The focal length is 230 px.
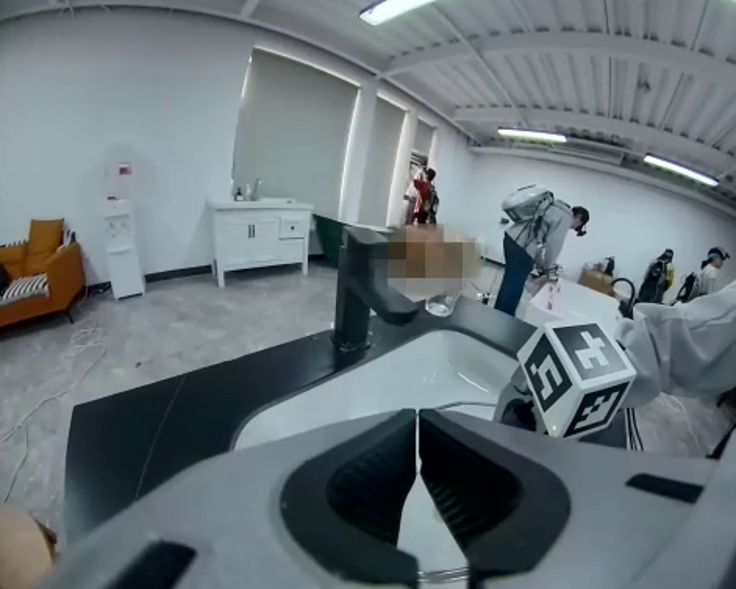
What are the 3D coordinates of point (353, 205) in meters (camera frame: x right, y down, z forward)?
(-0.226, -1.288, 3.328)

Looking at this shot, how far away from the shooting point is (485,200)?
4382 mm

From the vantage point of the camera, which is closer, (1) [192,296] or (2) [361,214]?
(1) [192,296]

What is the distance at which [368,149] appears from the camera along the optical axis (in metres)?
3.189

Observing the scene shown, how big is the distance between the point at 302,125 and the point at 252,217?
4.510 ft

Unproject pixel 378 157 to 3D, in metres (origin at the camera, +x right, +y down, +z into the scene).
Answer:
(0.112, -2.134, 3.368)

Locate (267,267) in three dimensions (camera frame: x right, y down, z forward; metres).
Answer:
(-1.175, -0.308, 2.730)

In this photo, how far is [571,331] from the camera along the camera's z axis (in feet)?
0.488

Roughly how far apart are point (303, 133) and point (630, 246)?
5.248m

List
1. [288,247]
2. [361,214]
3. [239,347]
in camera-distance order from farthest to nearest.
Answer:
[361,214] > [288,247] > [239,347]

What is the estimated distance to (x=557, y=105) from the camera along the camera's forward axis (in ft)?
6.675

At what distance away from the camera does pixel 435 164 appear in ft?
13.019

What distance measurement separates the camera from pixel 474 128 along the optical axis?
12.522ft

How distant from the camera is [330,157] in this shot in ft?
9.564

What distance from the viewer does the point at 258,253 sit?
2.302m

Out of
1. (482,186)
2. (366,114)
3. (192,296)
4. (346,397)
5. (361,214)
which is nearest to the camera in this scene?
(346,397)

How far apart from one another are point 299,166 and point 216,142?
1005mm

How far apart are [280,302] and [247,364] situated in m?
1.837

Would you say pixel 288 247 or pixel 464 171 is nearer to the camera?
pixel 288 247

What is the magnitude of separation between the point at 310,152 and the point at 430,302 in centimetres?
298.2

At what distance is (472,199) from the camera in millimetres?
4584

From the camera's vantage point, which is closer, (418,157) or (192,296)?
(192,296)

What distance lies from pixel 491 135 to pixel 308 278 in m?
4.609
